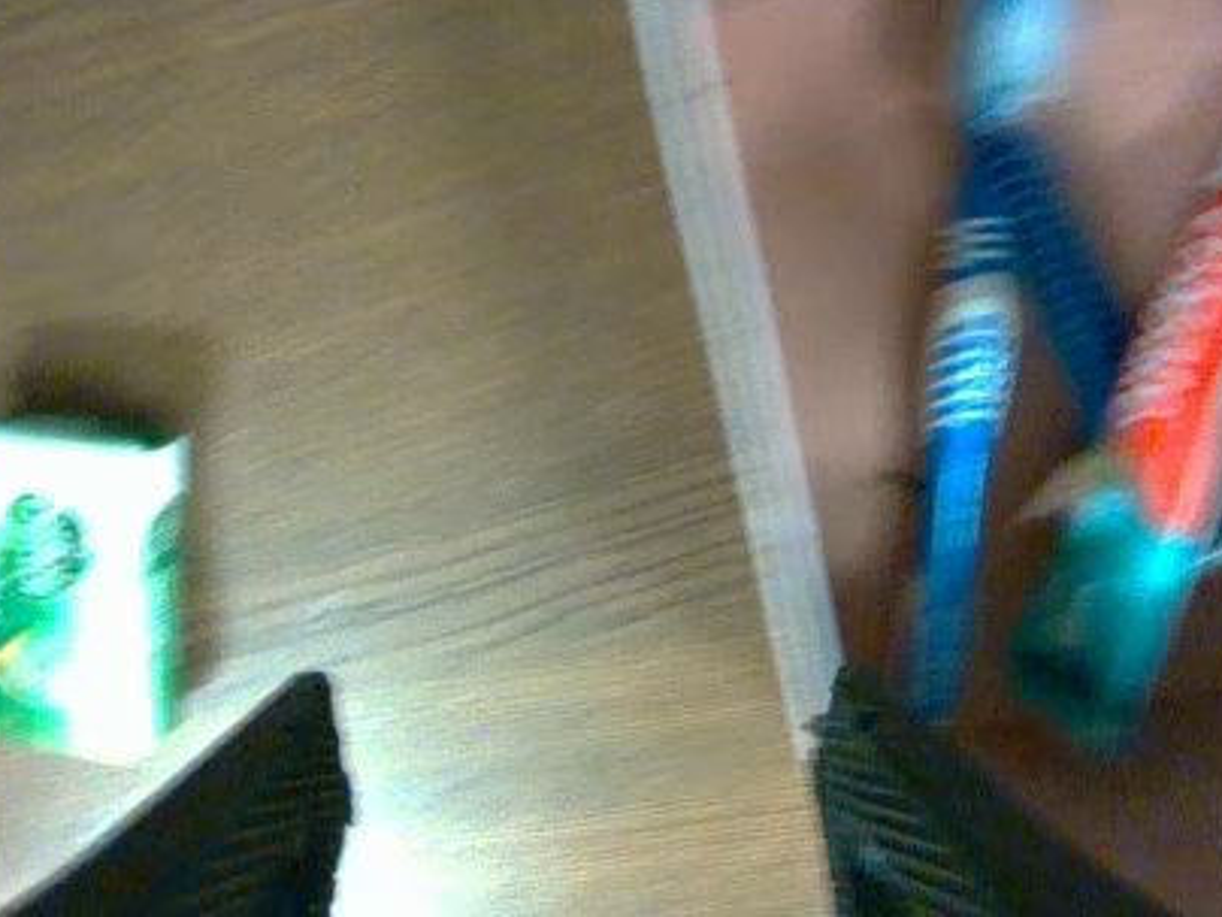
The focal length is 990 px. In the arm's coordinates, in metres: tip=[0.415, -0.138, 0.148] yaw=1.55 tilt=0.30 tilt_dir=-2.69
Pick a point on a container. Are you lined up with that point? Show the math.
Container: pixel (724, 434)
Going straight down, the gripper lands at: (672, 397)
Error right in the image ≈ 0.013 m
Error up in the image ≈ -0.009 m
Image right, in the arm's axes = (cos(yaw), sin(yaw)) = (cos(1.55), sin(1.55)) = (0.021, 1.000)
Image up, in the arm's axes = (-sin(yaw), cos(yaw)) = (-1.000, 0.021)
Move = error right * image right + error up * image up = 0.013 * (0.021, 1.000) + (-0.009) * (-1.000, 0.021) = (0.009, 0.013) m
Goal = tip + move = (0.415, -0.138) + (0.009, 0.013) = (0.424, -0.125) m
Distance to move = sqrt(0.009^2 + 0.013^2) = 0.016 m
Lined up (within 0.02 m)? 0.016 < 0.02, so yes
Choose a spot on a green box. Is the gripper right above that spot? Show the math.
Green box: pixel (65, 582)
Going straight down, the gripper lands at: (672, 397)
Error right in the image ≈ -0.148 m
Error up in the image ≈ -0.047 m
Image right, in the arm's axes = (cos(yaw), sin(yaw)) = (cos(1.55), sin(1.55)) = (0.021, 1.000)
Image up, in the arm's axes = (-sin(yaw), cos(yaw)) = (-1.000, 0.021)
Move = error right * image right + error up * image up = -0.148 * (0.021, 1.000) + (-0.047) * (-1.000, 0.021) = (0.044, -0.149) m
Goal = tip + move = (0.415, -0.138) + (0.044, -0.149) = (0.459, -0.287) m
Distance to move = sqrt(0.044^2 + (-0.149)^2) = 0.155 m
Lined up (within 0.02 m)? 0.155 >= 0.02, so no
